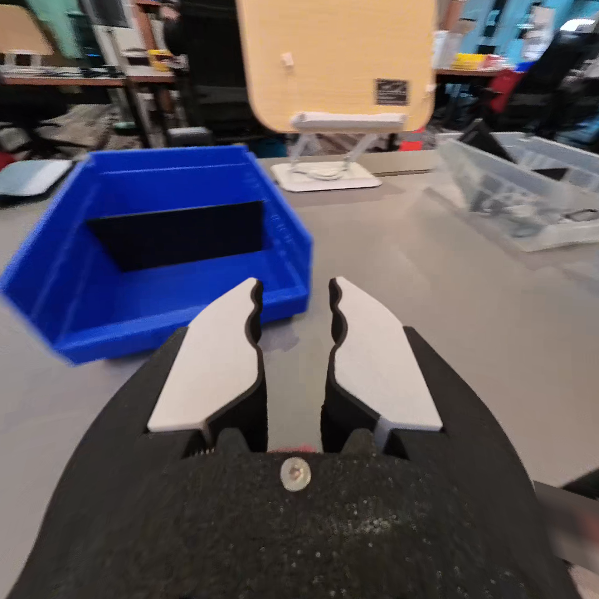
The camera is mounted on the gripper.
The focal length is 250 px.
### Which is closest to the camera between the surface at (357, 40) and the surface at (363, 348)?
Of the surface at (357, 40) and the surface at (363, 348), the shallower in depth is the surface at (363, 348).

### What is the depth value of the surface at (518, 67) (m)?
Along the camera's viewing axis, the surface at (518, 67) is 2.341 metres out.

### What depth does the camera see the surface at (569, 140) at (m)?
The estimated depth of the surface at (569, 140) from the camera is 3.625 metres.

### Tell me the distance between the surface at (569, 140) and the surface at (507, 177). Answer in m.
Measured point to point, the surface at (569, 140) and the surface at (507, 177) are 5.242 metres apart.

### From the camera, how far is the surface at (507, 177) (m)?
The estimated depth of the surface at (507, 177) from the camera is 0.401 metres.

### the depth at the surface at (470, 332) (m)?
The camera is separated from the surface at (470, 332) by 0.278 metres.

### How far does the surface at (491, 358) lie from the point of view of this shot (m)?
The depth of the surface at (491, 358) is 0.255 metres.

